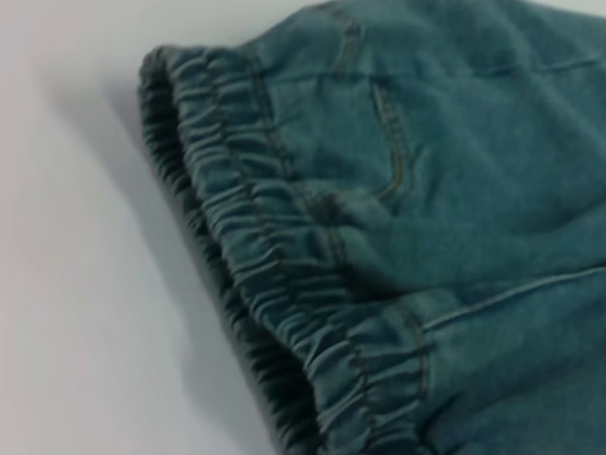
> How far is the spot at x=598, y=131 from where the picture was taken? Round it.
roughly 0.39 m
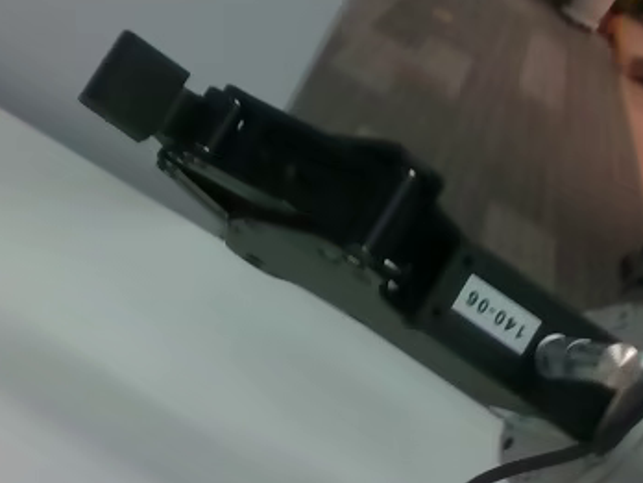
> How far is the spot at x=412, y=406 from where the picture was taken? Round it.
roughly 0.59 m
